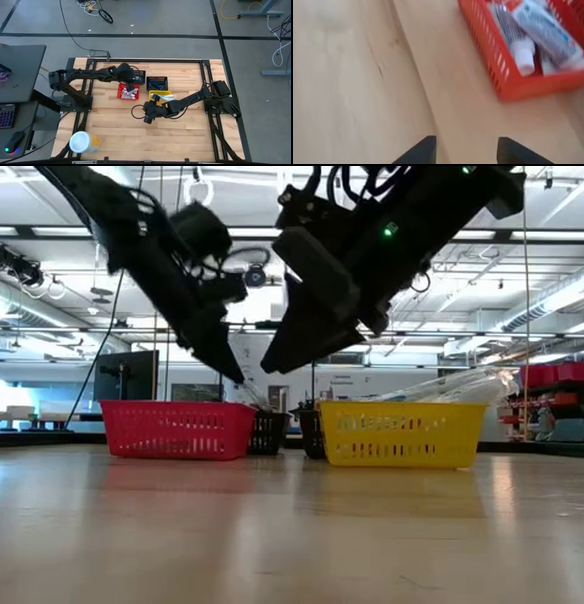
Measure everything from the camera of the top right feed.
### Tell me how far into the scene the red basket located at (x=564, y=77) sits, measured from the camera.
175mm

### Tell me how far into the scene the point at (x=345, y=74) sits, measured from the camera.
214mm

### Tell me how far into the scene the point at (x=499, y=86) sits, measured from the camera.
211mm

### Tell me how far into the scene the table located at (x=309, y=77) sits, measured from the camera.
209mm

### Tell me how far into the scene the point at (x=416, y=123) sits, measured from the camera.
198mm

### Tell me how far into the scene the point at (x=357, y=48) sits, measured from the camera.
230mm

